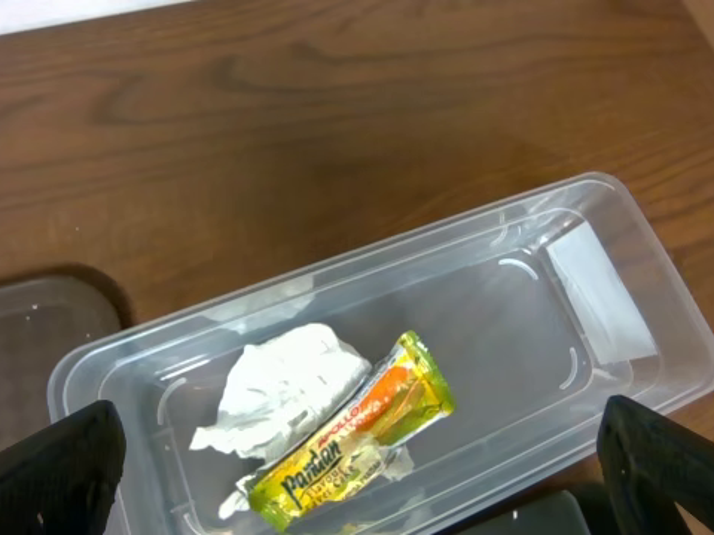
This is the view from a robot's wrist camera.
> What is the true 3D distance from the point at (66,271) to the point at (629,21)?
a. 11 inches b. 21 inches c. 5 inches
b
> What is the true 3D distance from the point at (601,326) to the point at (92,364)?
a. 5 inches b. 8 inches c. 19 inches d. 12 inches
d
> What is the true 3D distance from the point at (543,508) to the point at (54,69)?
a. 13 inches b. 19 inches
b
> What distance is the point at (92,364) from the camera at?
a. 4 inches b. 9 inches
b
